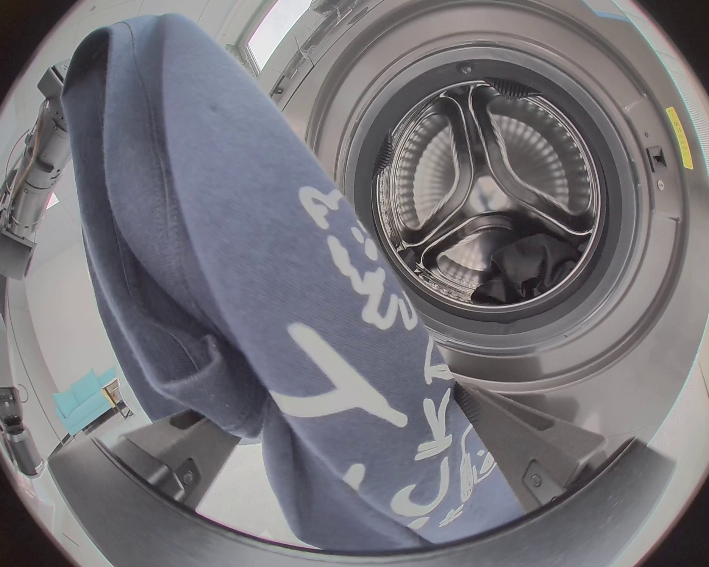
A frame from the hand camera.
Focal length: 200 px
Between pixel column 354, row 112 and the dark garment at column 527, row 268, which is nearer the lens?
I'd say pixel column 354, row 112.
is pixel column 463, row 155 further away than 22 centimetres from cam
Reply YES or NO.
YES
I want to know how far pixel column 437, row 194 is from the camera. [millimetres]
It's 430 millimetres away.
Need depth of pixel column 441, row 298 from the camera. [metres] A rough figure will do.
Close to 0.30 metres.
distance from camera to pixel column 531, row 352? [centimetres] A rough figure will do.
17 centimetres or so.
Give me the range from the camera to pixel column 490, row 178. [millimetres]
Around 333 millimetres.
